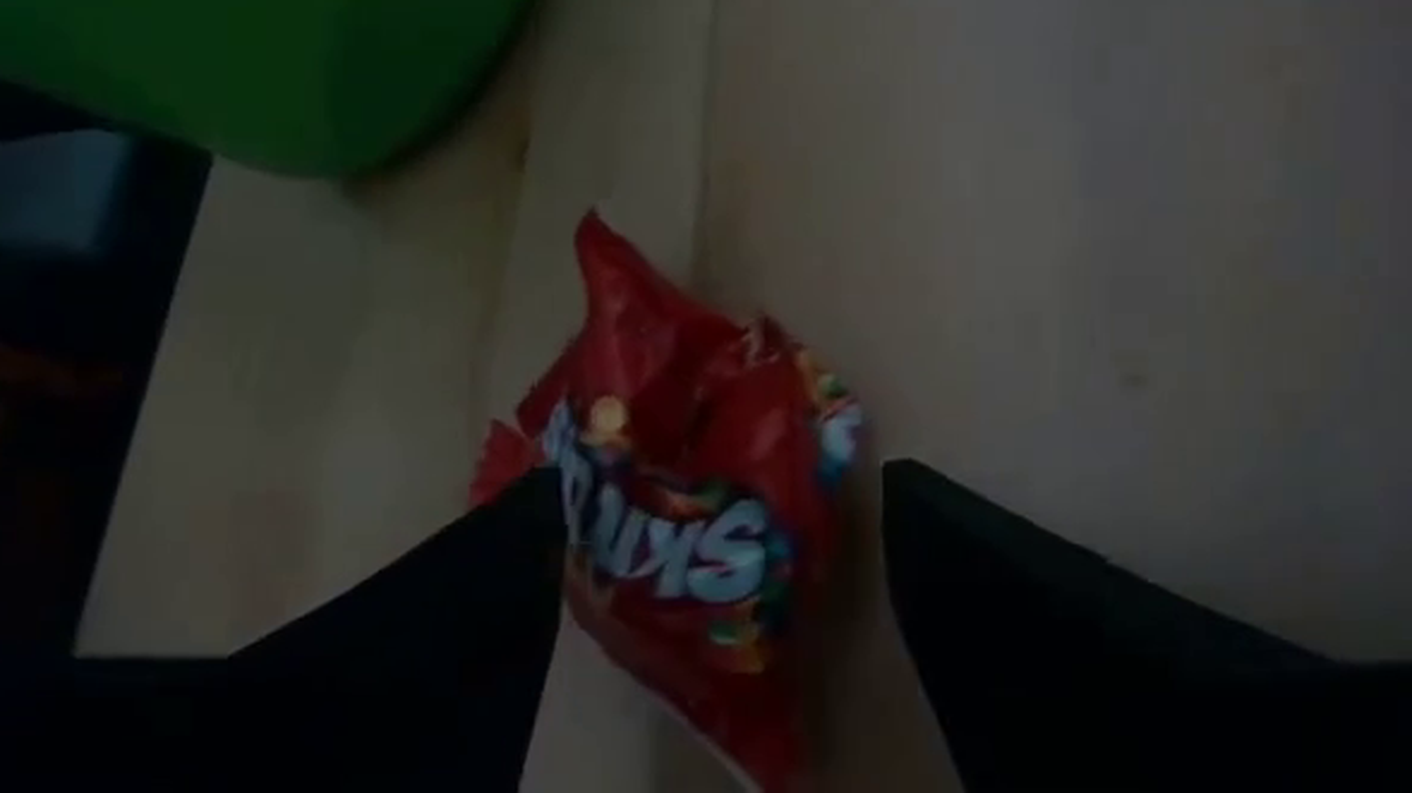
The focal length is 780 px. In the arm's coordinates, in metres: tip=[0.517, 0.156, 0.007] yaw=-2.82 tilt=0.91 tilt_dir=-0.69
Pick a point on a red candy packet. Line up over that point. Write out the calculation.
Red candy packet: pixel (689, 420)
Where the gripper would land: (731, 498)
Error right in the image ≈ 0.000 m
Error up in the image ≈ 0.007 m
Image right, in the arm's axes = (cos(yaw), sin(yaw)) = (cos(-2.82), sin(-2.82)) = (-0.949, -0.316)
Image up, in the arm's axes = (-sin(yaw), cos(yaw)) = (0.316, -0.949)
Move = error right × image right + error up × image up = 0.000 × (-0.949, -0.316) + 0.007 × (0.316, -0.949) = (0.002, -0.007) m
Goal = tip + move = (0.517, 0.156) + (0.002, -0.007) = (0.519, 0.149) m
Length of the move = √(0.002² + (-0.007)²) = 0.007 m
Lined up to begin with (within 0.02 m)? 0.007 < 0.02, so yes
